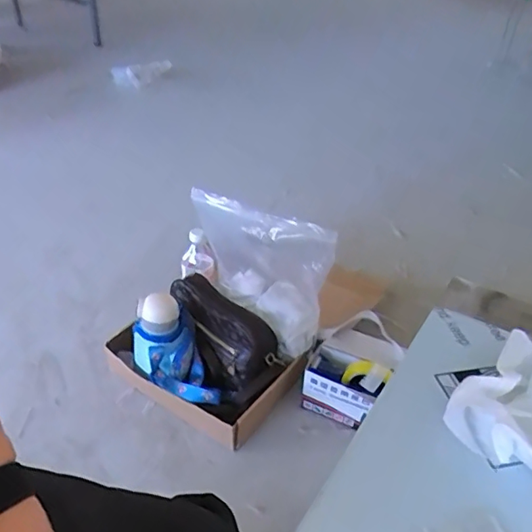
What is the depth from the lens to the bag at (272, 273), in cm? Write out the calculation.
Edges: (191, 199), (336, 244)
Physical span across the line of sight ≈ 29.1 cm
Span in pixels = √((336 − 191)² + (244 − 199)²) = 152 px
Focal length ≈ 520 px
Depth = focal length × physical span / span in pixels = 520 × 29.1 / 152 = 99.6 cm
